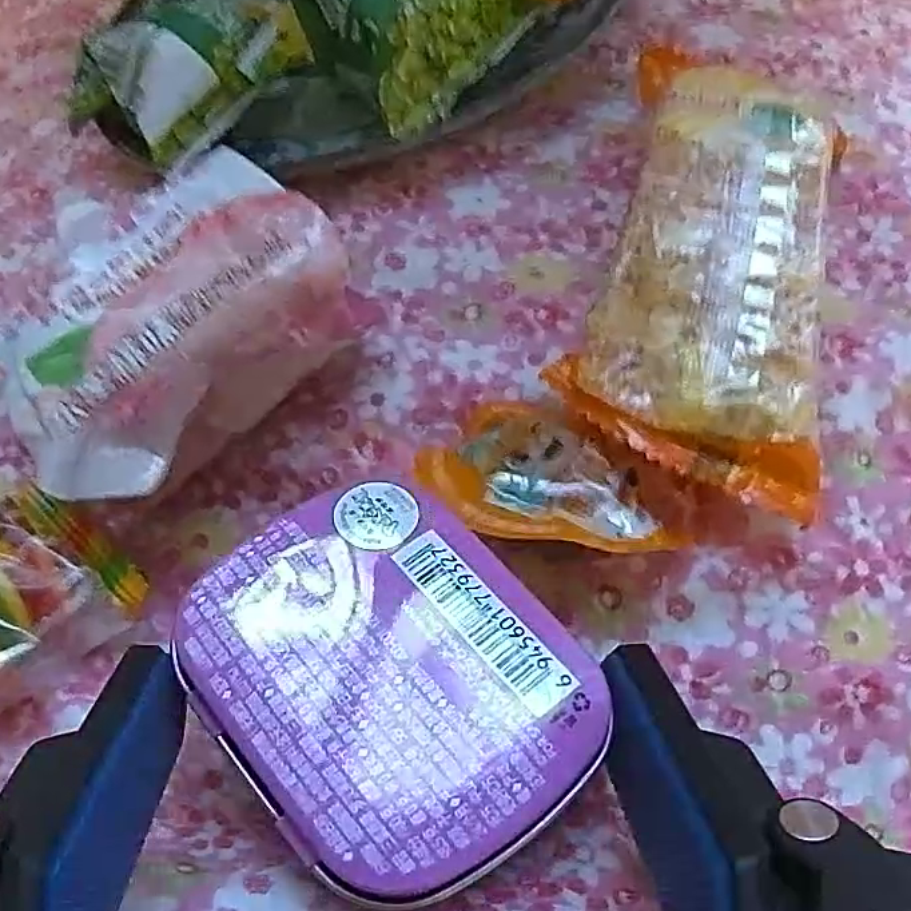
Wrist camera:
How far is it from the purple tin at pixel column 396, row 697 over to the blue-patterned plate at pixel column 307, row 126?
The purple tin at pixel column 396, row 697 and the blue-patterned plate at pixel column 307, row 126 are 6.5 in apart.
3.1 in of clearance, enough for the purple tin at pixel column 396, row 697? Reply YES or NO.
YES
